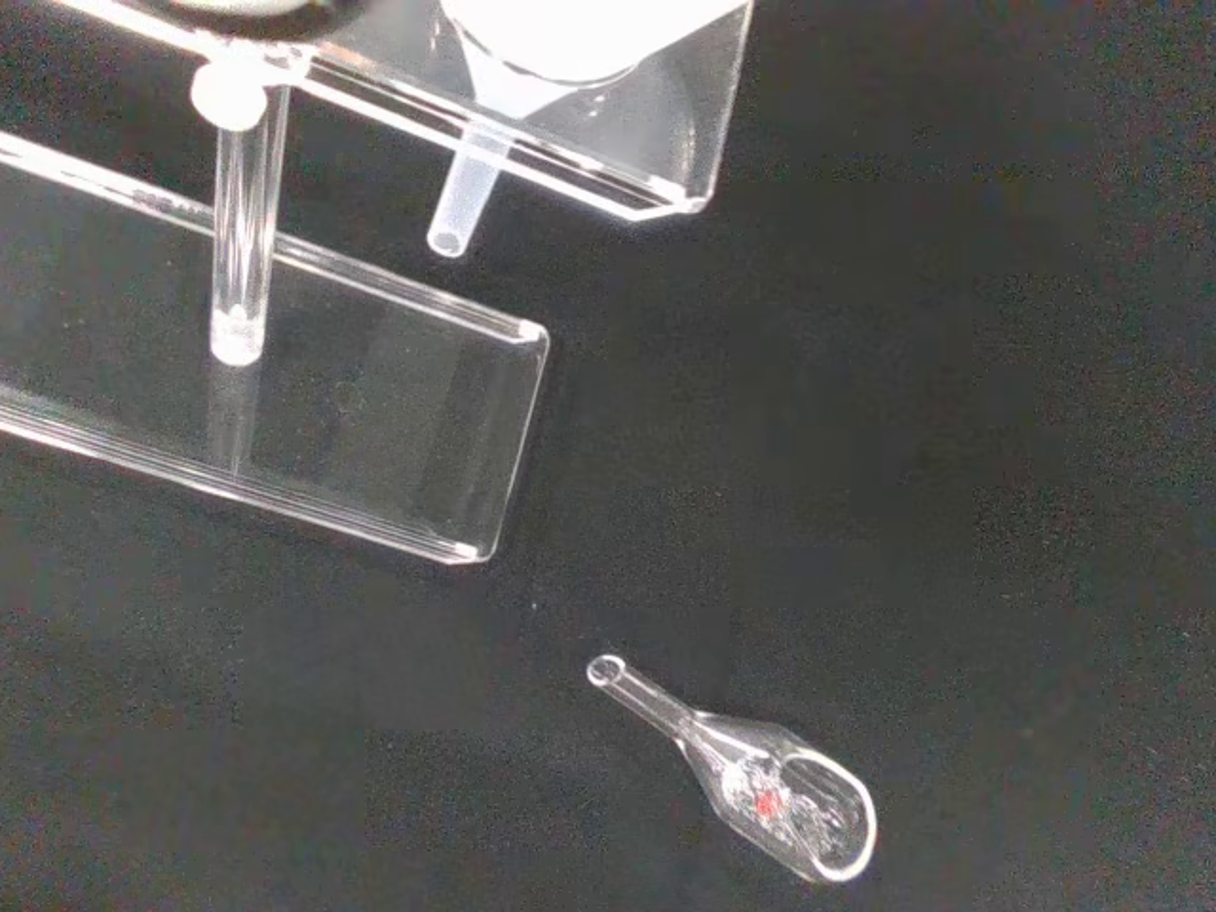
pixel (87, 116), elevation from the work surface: 0.0 centimetres
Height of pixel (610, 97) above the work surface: 18.7 centimetres
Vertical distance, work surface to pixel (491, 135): 18.4 centimetres
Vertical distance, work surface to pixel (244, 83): 16.2 centimetres
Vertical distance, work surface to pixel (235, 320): 3.0 centimetres
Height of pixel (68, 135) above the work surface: 0.0 centimetres
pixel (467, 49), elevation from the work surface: 18.9 centimetres
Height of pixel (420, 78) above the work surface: 18.7 centimetres
